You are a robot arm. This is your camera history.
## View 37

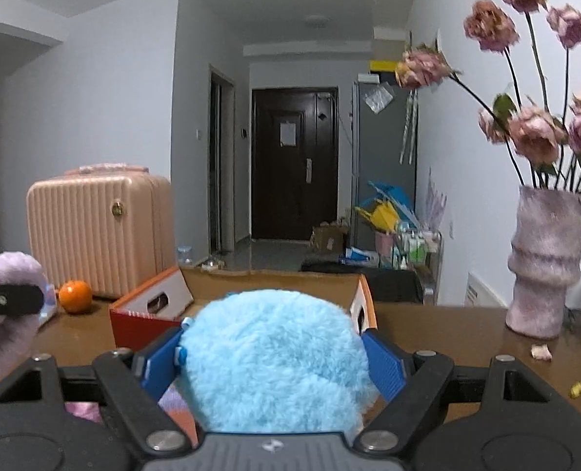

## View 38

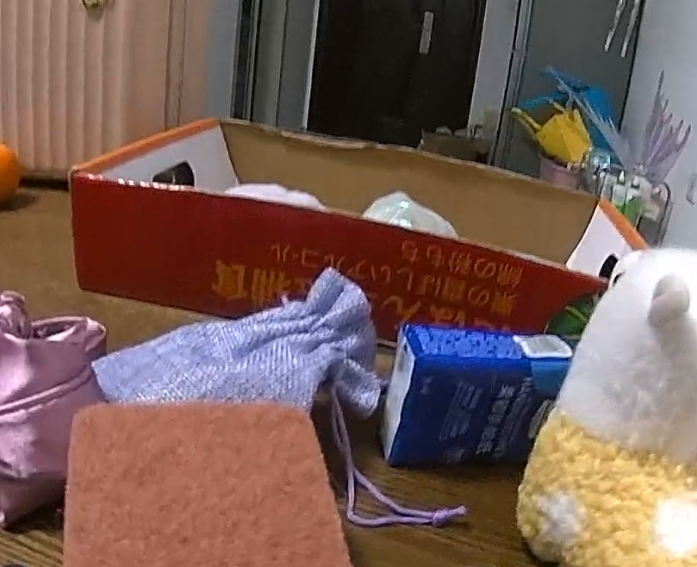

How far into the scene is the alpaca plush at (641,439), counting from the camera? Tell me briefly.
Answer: 0.18 metres.
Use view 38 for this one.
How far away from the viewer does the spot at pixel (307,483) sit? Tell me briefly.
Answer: That's 0.15 metres.
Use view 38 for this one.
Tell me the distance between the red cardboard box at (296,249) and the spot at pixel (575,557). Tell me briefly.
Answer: Close to 0.19 metres.
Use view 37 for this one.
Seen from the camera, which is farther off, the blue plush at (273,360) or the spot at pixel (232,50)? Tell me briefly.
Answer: The more distant is the spot at pixel (232,50).
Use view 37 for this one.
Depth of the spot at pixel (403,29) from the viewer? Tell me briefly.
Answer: Roughly 3.22 metres.
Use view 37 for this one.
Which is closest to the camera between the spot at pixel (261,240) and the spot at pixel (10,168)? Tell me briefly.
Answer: The spot at pixel (10,168) sits closer.
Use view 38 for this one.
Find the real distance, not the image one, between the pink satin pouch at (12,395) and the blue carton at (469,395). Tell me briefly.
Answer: About 0.16 metres.
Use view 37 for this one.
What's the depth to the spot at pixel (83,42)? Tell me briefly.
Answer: 2.71 metres.
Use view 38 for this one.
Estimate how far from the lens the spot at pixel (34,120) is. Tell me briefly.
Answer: Approximately 0.50 metres.
